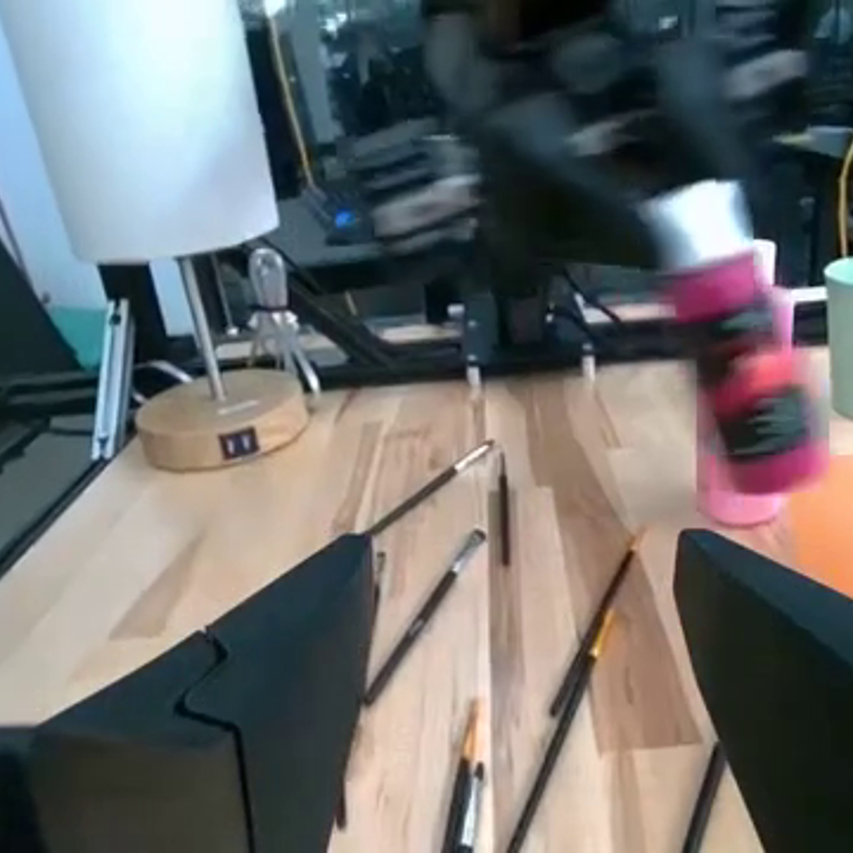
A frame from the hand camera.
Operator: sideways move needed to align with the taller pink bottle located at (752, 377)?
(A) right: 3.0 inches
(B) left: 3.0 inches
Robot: (A)
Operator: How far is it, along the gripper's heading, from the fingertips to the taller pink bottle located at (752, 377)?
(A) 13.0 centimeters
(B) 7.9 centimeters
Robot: (A)
